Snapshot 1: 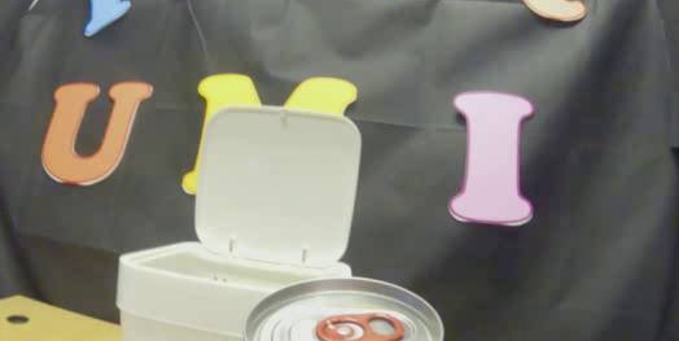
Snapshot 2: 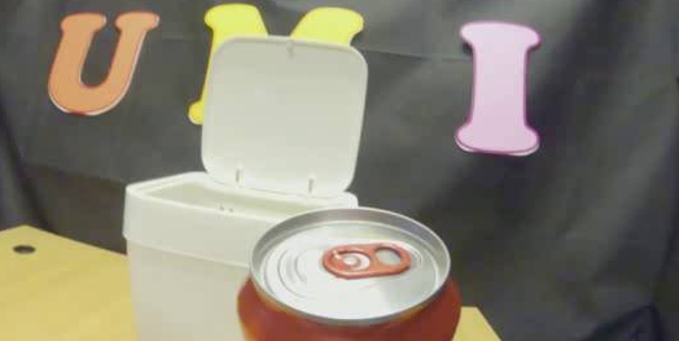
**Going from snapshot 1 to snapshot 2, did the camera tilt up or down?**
down

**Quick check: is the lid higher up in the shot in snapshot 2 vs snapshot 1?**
yes

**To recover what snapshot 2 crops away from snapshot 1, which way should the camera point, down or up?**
up

